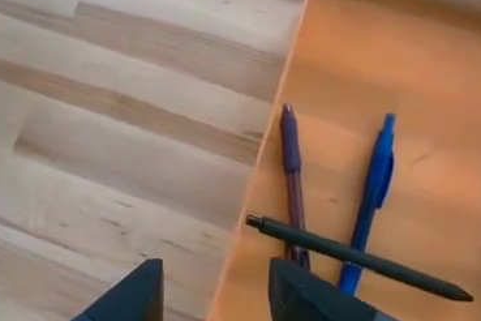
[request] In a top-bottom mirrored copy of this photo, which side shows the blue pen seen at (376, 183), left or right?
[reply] right
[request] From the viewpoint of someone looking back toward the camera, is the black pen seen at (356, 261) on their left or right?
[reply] left
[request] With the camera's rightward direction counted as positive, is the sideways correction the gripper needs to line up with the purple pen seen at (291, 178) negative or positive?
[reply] positive
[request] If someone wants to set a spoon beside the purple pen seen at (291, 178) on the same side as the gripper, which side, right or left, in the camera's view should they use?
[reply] left
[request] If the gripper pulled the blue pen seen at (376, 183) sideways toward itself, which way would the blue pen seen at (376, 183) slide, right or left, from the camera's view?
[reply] left
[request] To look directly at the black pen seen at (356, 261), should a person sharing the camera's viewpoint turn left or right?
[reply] right
